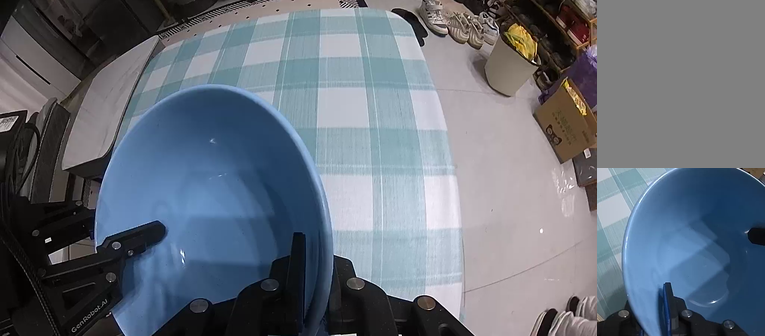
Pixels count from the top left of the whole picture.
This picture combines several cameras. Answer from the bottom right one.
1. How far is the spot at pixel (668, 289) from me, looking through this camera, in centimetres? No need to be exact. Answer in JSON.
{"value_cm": 11}
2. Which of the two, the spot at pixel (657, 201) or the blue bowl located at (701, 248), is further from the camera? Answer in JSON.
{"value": "blue bowl located at (701, 248)"}
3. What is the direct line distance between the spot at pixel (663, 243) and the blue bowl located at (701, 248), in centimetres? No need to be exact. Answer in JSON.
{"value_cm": 6}
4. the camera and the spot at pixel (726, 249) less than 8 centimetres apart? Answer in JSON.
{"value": false}
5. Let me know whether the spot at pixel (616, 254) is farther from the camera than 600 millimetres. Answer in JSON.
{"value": false}
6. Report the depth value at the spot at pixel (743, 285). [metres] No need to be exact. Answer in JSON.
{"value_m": 0.17}
